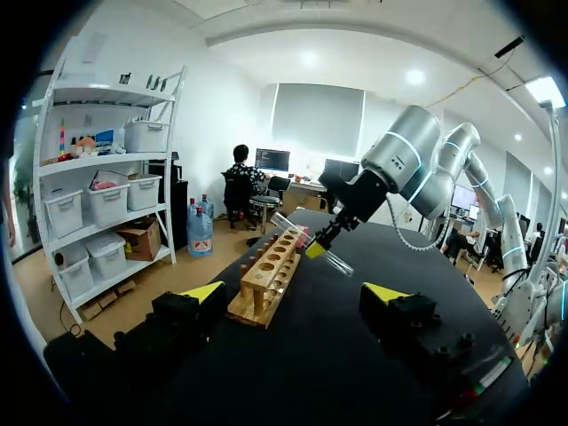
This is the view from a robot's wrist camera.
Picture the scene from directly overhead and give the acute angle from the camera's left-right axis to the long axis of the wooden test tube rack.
~72 degrees
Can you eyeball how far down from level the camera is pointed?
~15 degrees
